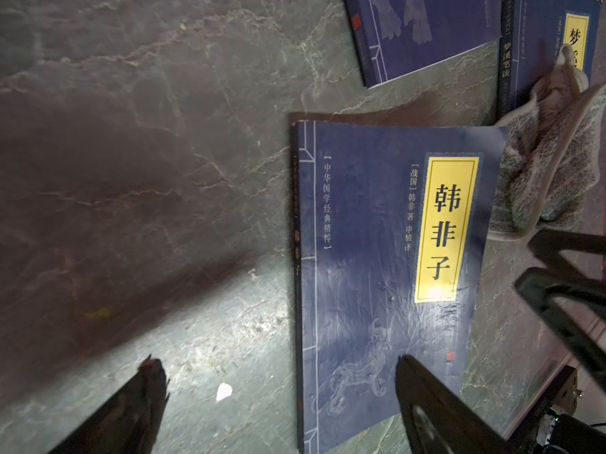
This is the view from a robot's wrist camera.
How far would I have to move to get from the grey cloth located at <550, 156> to the spot at pixel <113, 274> in a straight line? Report lengths in centimetres.
32.7 cm
Looking from the camera, how much further away is the spot at pixel <368, 404> than the spot at pixel <145, 279>? Report lengths in centimetres.
7.0 cm
Estimate the real-world distance between the spot at pixel <100, 182> and the spot at pixel <74, 395>. Report lengths in centimetres.
8.3 cm
Is the spot at pixel <74, 395> more than 5.4 cm from where the picture was taken? (Y/N)
Y
Which of the spot at pixel <360, 338> or the grey cloth located at <550, 156> is the shorter distance from the camera?
The spot at pixel <360, 338>
Which object lies further away from the lens, the spot at pixel <538, 195> or the spot at pixel <100, 182>?
The spot at pixel <538, 195>
Quick one: depth of the spot at pixel <113, 274>? Report lengths in centimetres.
10.1 cm
